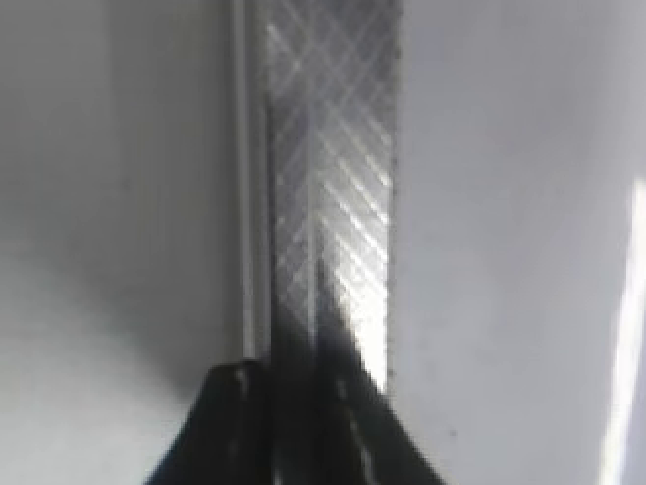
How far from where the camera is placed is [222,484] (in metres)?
0.09

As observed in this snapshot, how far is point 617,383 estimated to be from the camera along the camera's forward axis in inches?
5.38

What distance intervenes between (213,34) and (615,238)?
0.06m

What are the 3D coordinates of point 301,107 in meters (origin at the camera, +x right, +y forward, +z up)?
(-0.002, 0.097, 0.014)

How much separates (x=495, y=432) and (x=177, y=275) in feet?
0.16

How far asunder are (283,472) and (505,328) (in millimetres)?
34

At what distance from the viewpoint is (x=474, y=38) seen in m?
0.11

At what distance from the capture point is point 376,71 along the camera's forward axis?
98 millimetres

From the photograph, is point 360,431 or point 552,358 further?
point 552,358

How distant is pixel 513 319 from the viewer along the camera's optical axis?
12.6cm

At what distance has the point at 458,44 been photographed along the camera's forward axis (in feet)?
0.35

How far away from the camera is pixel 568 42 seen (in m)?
0.11

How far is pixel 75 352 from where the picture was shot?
0.12 metres

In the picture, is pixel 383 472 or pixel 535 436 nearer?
pixel 383 472

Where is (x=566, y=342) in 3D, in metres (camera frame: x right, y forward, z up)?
(0.032, 0.131, -0.013)

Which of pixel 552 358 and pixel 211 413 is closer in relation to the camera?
pixel 211 413

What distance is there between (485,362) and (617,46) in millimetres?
43

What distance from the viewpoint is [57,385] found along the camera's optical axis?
0.12m

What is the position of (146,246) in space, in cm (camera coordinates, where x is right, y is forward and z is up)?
(-2.0, 11.1, 0.0)

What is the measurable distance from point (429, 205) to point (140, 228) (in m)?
0.03
